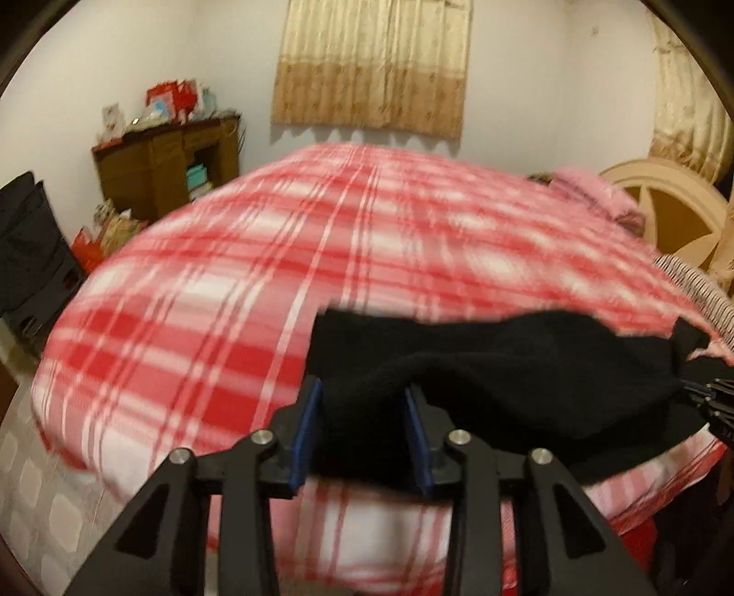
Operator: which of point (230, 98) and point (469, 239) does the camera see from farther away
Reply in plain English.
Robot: Looks like point (230, 98).
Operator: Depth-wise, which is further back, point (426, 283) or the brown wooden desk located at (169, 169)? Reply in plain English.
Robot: I'd go with the brown wooden desk located at (169, 169).
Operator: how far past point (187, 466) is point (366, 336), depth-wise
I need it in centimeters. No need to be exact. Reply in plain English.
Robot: Just about 13 cm.
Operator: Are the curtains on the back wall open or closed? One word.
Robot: Closed
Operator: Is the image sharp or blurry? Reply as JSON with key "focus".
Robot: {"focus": "blurry"}
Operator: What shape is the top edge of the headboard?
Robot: Rounded, like an arch
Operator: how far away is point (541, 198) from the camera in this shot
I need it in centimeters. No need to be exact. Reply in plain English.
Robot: The depth is 87 cm.
